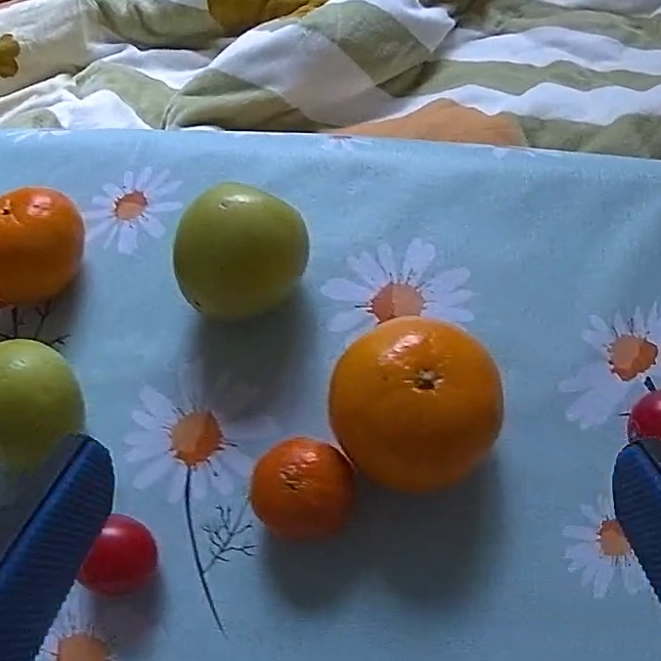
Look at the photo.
**Question:** If a robot misplaced the big orange at (414, 402) onto the small mandarin at (301, 488)'s location, which direction in the image fixes it, left or right?
**Answer:** right

**Question:** If the small mandarin at (301, 488) rolls and bumps the big orange at (414, 402), does the big orange at (414, 402) get pushed right or left as the camera sees it?
**Answer:** right

